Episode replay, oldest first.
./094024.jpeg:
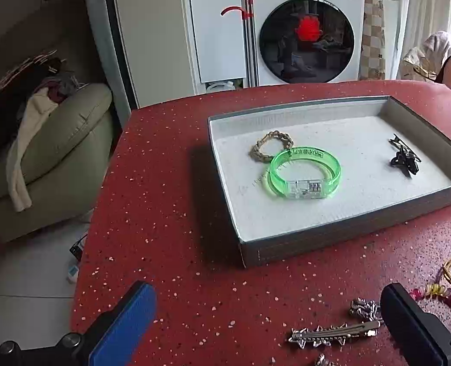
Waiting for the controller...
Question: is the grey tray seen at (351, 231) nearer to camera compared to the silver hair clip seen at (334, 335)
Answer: Nope.

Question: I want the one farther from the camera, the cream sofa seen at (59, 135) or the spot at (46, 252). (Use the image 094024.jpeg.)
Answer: The spot at (46, 252).

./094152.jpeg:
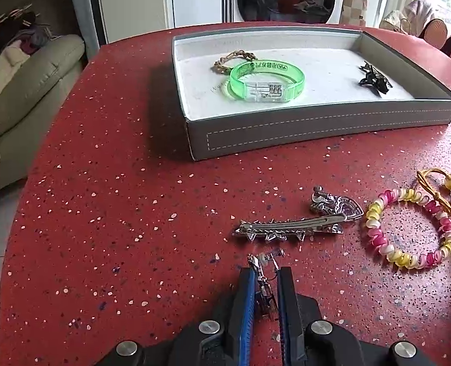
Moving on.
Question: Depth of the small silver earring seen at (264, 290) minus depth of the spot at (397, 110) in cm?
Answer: Around -7.2 cm.

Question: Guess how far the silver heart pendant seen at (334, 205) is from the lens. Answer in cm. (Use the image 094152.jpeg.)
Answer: Around 15.5 cm.

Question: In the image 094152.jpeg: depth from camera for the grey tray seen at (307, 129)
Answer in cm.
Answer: Around 19.3 cm.

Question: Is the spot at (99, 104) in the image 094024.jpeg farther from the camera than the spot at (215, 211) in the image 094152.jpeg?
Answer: Yep.

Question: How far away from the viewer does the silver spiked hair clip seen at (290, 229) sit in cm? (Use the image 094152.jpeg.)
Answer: Around 14.5 cm.

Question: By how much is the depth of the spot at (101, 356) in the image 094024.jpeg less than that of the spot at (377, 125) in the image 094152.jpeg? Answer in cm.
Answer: 14.2 cm.

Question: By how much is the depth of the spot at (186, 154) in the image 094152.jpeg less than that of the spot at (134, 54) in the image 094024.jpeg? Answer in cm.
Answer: 73.8 cm.

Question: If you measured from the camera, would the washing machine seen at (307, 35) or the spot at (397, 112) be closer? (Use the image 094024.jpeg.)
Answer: The spot at (397, 112).

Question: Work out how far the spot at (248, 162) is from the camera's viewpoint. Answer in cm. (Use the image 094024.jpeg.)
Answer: Around 30.9 cm.

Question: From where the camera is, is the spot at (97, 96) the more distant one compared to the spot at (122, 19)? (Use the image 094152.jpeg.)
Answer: Nope.

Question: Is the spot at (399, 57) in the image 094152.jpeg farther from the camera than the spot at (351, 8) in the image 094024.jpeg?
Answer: Nope.

